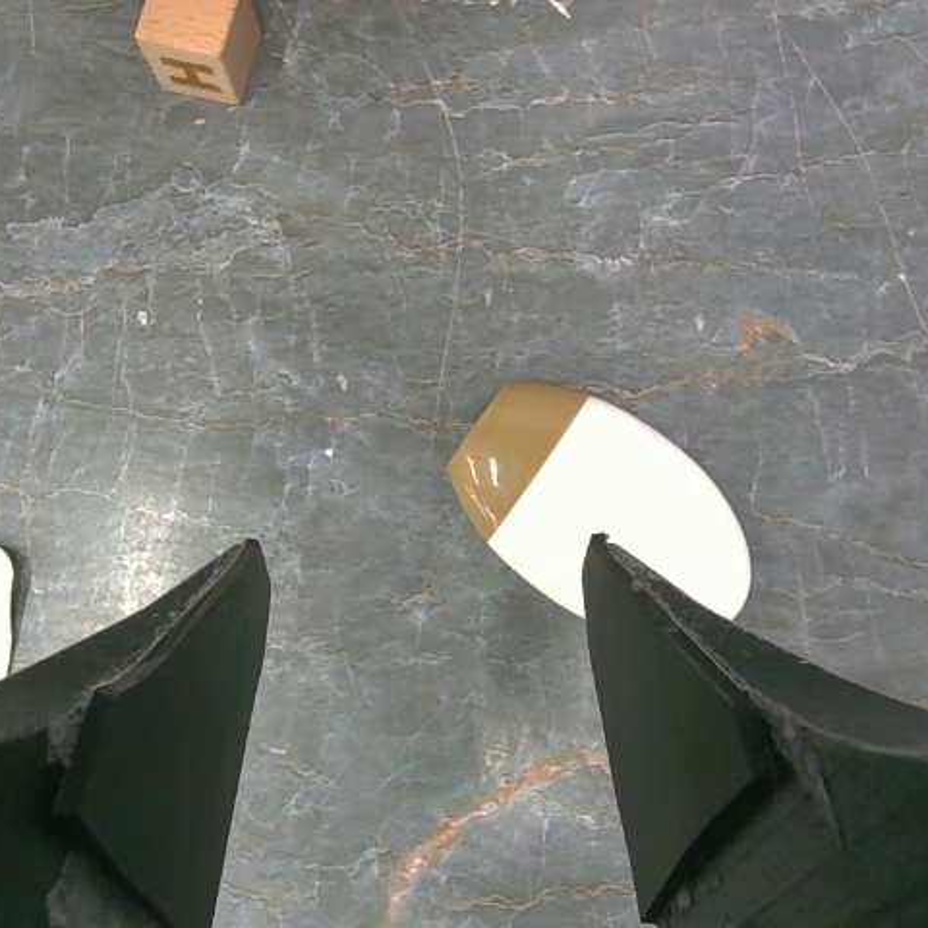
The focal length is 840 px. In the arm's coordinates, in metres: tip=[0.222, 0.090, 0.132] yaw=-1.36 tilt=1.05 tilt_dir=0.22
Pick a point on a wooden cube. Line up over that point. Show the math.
Wooden cube: at (188, 62)
Spot straight below the gripper: (433, 579)
Gap right in the image ~ -0.081 m
Gap up in the image ~ 0.169 m
Image right, in the arm's axes = (cos(yaw), sin(yaw)) = (cos(-1.36), sin(-1.36)) = (0.209, -0.978)
Image up, in the arm's axes = (-sin(yaw), cos(yaw)) = (0.978, 0.209)
Move = gap right * image right + gap up * image up = -0.081 * (0.209, -0.978) + 0.169 * (0.978, 0.209) = (0.148, 0.115) m
New position = tip + move = (0.222, 0.090) + (0.148, 0.115) = (0.370, 0.205) m
Length of the move = sqrt(0.148**2 + 0.115**2) = 0.187 m
Lined up before the move (within 0.02 m)? 0.187 >= 0.02, so no
